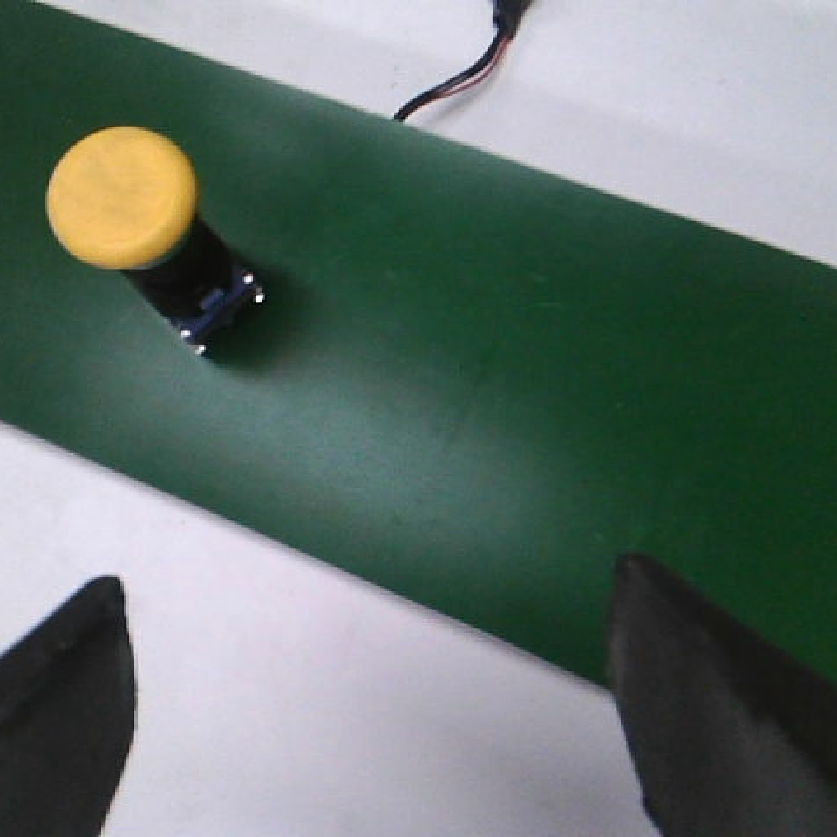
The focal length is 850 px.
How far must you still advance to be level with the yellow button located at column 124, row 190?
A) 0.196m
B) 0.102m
B
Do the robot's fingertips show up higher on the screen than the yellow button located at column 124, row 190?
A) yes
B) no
B
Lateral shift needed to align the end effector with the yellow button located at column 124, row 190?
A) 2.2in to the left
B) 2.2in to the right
A
